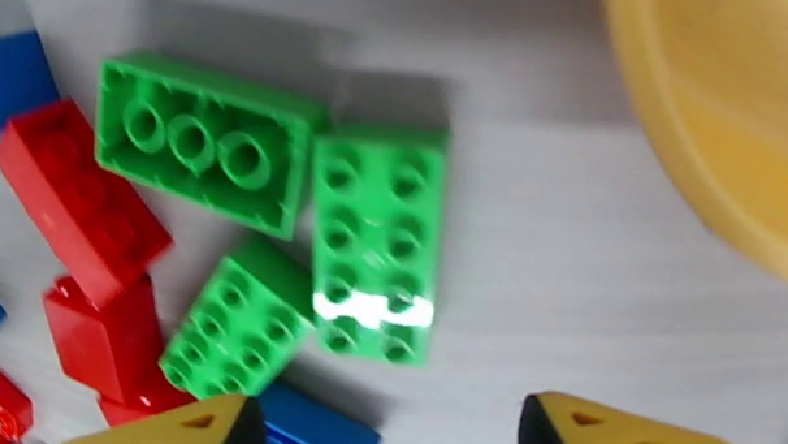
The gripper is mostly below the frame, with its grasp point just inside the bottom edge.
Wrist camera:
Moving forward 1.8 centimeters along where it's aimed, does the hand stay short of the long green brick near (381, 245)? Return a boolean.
true

